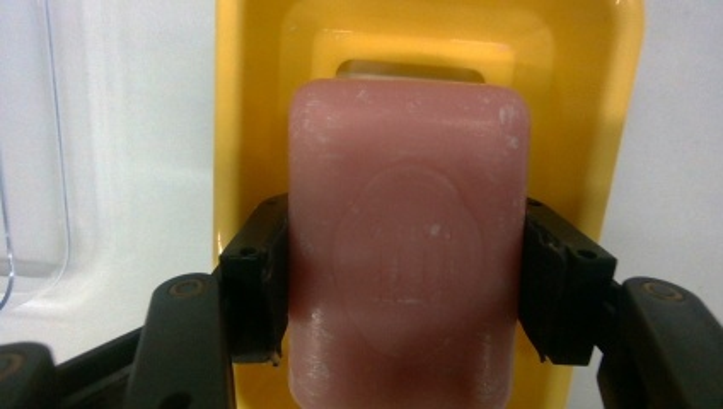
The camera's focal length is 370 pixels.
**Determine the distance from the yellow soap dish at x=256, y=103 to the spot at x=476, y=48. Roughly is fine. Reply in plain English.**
The straight-line distance between the yellow soap dish at x=256, y=103 and the spot at x=476, y=48 is 6 centimeters.

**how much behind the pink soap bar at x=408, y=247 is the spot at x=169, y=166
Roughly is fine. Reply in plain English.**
Along the depth axis, the spot at x=169, y=166 lies beyond the pink soap bar at x=408, y=247 by 5 centimeters.

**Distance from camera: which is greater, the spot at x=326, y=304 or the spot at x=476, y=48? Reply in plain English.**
Of the spot at x=326, y=304 and the spot at x=476, y=48, the one with the larger depth is the spot at x=476, y=48.

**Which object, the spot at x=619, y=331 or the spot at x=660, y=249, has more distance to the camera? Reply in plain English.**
Ranking the spot at x=619, y=331 and the spot at x=660, y=249 by depth, the farther comes out as the spot at x=660, y=249.

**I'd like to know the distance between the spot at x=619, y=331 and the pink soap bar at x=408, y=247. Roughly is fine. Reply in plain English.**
Measured point to point, the spot at x=619, y=331 and the pink soap bar at x=408, y=247 are 4 centimeters apart.

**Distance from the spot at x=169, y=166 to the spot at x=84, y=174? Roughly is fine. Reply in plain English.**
The actual distance between the spot at x=84, y=174 and the spot at x=169, y=166 is close to 3 centimeters.

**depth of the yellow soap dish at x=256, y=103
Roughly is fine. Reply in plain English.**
Along the camera's viewing axis, the yellow soap dish at x=256, y=103 is 9 centimeters out.

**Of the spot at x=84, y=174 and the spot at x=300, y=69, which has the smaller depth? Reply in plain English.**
Checking the spot at x=84, y=174 against the spot at x=300, y=69, the one with less depth is the spot at x=300, y=69.

